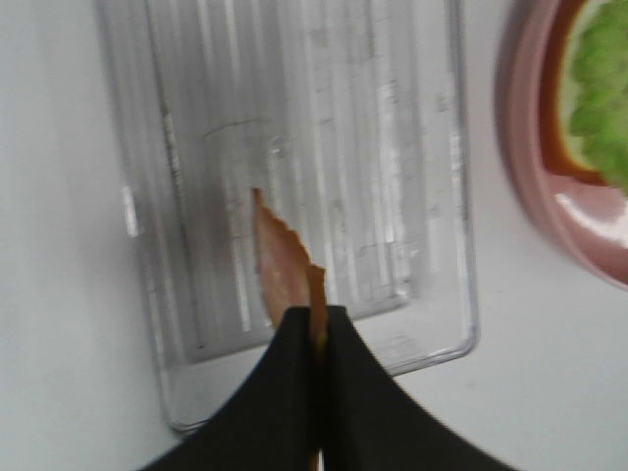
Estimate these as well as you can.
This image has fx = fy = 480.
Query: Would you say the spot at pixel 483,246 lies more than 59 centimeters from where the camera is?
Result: Nope.
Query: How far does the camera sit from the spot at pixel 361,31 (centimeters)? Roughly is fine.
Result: 23 centimeters.
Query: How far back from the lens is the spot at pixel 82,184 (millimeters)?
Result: 207 millimeters.
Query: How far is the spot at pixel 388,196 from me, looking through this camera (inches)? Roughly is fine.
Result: 10 inches.
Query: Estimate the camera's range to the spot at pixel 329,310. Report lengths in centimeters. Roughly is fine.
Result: 11 centimeters.
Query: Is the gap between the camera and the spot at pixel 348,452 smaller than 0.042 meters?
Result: Nope.
